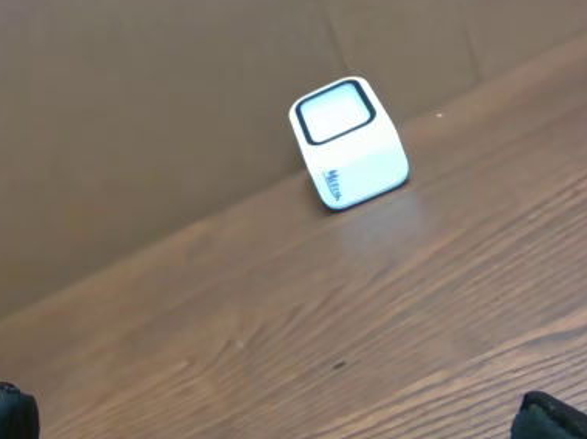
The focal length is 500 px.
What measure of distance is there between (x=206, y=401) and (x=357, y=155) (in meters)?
0.258

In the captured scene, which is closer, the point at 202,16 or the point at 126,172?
the point at 202,16

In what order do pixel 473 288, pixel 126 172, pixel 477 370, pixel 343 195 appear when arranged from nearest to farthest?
pixel 477 370 → pixel 473 288 → pixel 343 195 → pixel 126 172

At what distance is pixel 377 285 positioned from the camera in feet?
1.263

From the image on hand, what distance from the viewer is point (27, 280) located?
0.652m

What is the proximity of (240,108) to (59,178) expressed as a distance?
23.5 cm

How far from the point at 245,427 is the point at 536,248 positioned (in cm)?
23.0

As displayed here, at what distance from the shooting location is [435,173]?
19.15 inches

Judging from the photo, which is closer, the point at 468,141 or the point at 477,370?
the point at 477,370

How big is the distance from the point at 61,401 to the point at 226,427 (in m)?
0.191

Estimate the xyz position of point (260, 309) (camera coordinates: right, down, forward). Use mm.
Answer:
(-27, 76, 418)

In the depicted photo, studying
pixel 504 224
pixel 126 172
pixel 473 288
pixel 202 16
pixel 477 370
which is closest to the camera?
pixel 477 370

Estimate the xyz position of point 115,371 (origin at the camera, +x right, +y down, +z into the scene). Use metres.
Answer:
(-0.156, 0.134, 0.429)

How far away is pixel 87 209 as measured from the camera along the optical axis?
61.9 cm

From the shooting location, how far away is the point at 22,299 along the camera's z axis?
0.663 meters

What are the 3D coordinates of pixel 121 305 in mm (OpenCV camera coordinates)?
(-184, 92, 527)

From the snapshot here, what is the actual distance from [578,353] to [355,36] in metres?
0.420

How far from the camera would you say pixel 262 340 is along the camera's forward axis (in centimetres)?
38.5

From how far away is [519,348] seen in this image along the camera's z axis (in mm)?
287

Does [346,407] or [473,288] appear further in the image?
[473,288]

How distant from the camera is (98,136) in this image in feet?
1.904

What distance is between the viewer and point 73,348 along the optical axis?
491 millimetres

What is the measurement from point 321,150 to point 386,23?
194mm
